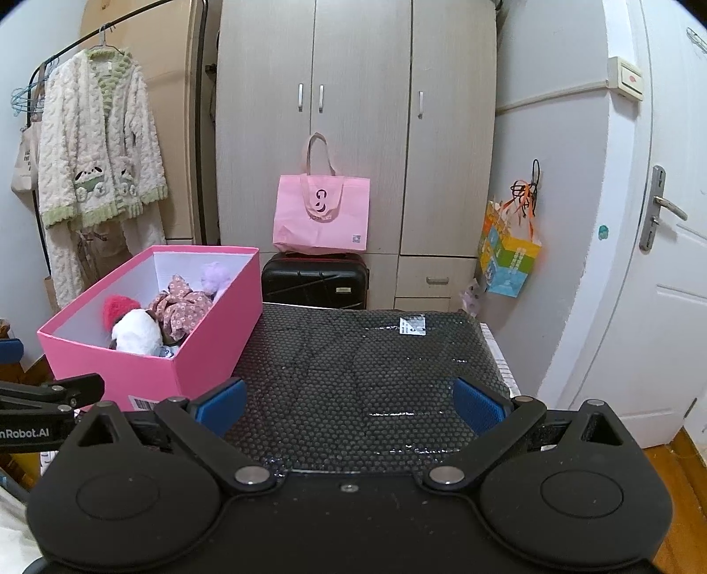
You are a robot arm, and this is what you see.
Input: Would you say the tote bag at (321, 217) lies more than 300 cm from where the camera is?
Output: no
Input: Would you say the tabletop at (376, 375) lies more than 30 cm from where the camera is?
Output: yes
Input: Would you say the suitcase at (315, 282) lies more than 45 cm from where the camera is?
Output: yes
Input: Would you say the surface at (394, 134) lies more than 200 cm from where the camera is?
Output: no
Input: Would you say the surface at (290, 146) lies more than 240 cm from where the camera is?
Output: no
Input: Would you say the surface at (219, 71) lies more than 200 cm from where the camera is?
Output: no
